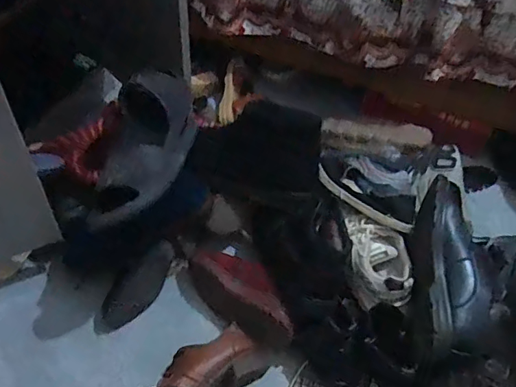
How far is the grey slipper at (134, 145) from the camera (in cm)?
76.2
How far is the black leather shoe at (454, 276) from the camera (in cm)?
74.6
